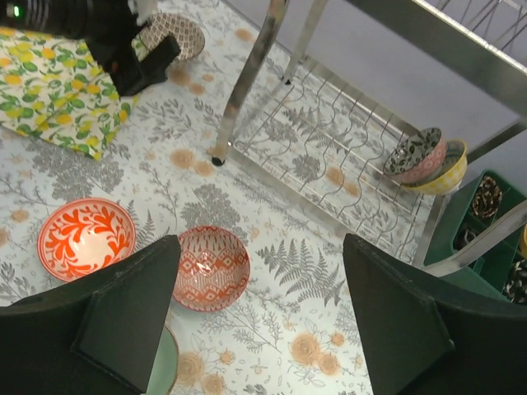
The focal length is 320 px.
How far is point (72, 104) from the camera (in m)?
0.540
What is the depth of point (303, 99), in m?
0.689
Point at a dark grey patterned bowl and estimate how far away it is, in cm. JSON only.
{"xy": [425, 164], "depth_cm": 53.3}
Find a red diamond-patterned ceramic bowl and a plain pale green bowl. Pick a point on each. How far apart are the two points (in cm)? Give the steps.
Red diamond-patterned ceramic bowl: at (215, 262), depth ~ 49.0 cm
Plain pale green bowl: at (163, 376), depth ~ 37.8 cm
Offset in the image plane ~ 12.2 cm
Depth offset = 49.0 - 37.8 = 11.2 cm
Straight-line distance = sqrt(offset in the image plane**2 + depth offset**2) = sqrt(12.2**2 + 11.2**2) = 16.6 cm
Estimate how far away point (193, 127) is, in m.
0.590
